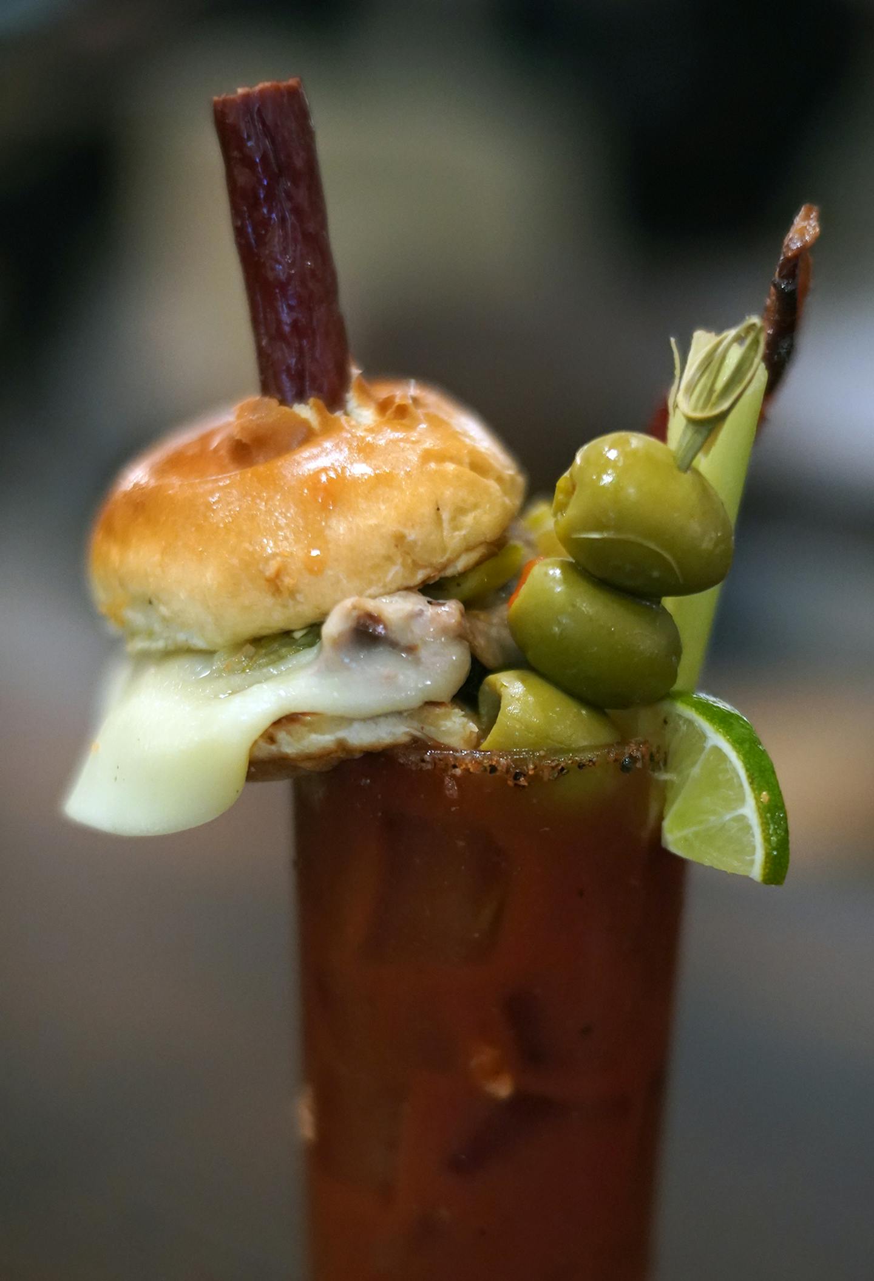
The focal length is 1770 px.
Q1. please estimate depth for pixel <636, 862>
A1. The depth of pixel <636, 862> is 303 mm.

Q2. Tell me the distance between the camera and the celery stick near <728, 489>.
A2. Seen from the camera, the celery stick near <728, 489> lies at a depth of 297 mm.

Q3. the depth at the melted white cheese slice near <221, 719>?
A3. In camera coordinates, the melted white cheese slice near <221, 719> has a depth of 287 mm.

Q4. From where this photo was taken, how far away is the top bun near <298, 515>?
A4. The camera is separated from the top bun near <298, 515> by 282 mm.

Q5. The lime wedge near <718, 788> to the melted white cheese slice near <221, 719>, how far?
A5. The distance from the lime wedge near <718, 788> to the melted white cheese slice near <221, 719> is 82 mm.

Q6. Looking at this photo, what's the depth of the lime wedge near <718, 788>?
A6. Along the camera's viewing axis, the lime wedge near <718, 788> is 292 mm out.

